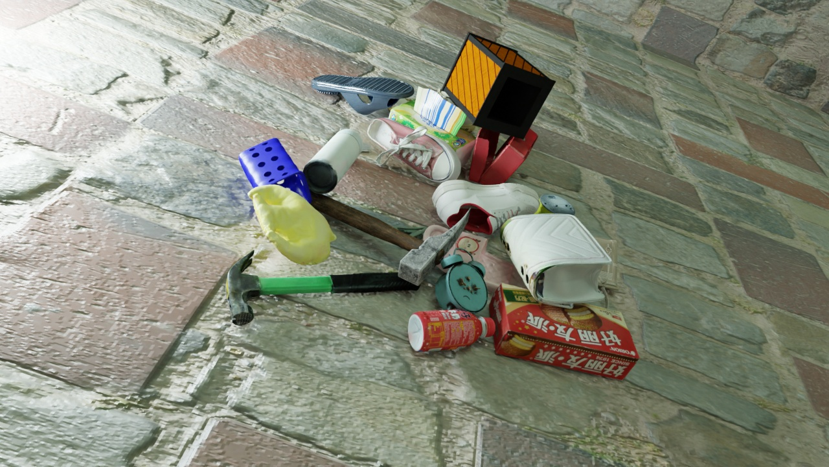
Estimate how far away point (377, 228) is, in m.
1.067
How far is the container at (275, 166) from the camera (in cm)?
105.6
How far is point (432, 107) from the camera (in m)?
1.445
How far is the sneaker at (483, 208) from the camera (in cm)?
120.9
